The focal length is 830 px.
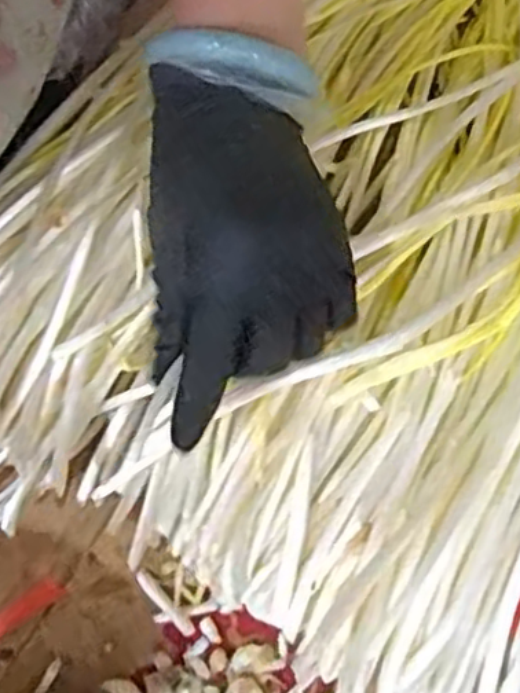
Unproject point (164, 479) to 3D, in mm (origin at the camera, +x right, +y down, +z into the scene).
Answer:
(-41, 55, 373)

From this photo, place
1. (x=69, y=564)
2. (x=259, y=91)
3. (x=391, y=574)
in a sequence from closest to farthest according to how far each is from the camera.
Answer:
(x=259, y=91)
(x=391, y=574)
(x=69, y=564)

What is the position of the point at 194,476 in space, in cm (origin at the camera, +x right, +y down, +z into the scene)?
(-2.7, 5.4, 36.9)

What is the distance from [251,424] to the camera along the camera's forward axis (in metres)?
0.359

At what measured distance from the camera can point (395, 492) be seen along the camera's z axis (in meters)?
0.351

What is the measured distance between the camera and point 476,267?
1.223ft

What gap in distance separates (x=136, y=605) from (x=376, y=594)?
10.5 centimetres

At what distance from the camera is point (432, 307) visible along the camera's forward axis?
14.46 inches

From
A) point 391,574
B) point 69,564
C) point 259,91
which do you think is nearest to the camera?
point 259,91

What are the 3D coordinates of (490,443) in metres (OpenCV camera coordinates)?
(0.099, 0.040, 0.358)

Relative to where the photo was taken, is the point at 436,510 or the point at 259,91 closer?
the point at 259,91

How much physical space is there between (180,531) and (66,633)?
0.210 ft

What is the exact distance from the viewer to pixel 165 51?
0.995 ft

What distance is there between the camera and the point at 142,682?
36.7 cm

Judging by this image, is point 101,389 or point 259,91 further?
point 101,389

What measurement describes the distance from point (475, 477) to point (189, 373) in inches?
5.31

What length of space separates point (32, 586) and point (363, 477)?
151 mm

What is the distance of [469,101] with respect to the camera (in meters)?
0.389

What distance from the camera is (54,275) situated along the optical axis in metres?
0.353

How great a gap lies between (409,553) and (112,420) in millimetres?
140

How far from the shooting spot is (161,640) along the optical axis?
1.215ft

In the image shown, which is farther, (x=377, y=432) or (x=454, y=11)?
(x=454, y=11)

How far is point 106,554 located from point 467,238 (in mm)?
212
